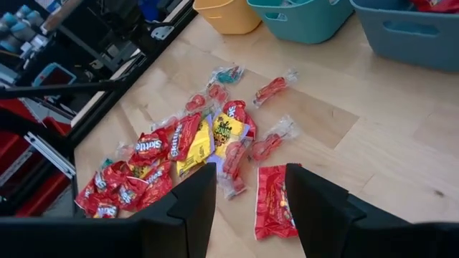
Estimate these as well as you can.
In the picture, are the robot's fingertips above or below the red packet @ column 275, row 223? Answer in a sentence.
In the picture, the robot's fingertips are above the red packet @ column 275, row 223.
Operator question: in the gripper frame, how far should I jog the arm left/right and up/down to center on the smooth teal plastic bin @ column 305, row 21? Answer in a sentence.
The in-plane displacement from the gripper axis to the smooth teal plastic bin @ column 305, row 21 amounts to 9.0 centimetres to the right and 8.4 centimetres up.
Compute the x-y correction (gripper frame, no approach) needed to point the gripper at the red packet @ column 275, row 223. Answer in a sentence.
The in-plane displacement from the gripper axis to the red packet @ column 275, row 223 amounts to 3.6 centimetres to the right and 11.6 centimetres down.
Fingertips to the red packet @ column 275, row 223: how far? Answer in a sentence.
Measured at the fingertips, my distance to the red packet @ column 275, row 223 is 15.3 centimetres.
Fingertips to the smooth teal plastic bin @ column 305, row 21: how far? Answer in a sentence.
Measured at the fingertips, my distance to the smooth teal plastic bin @ column 305, row 21 is 27.2 centimetres.
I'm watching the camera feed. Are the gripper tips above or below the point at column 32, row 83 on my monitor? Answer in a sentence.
In the photo, the gripper tips are below the point at column 32, row 83.
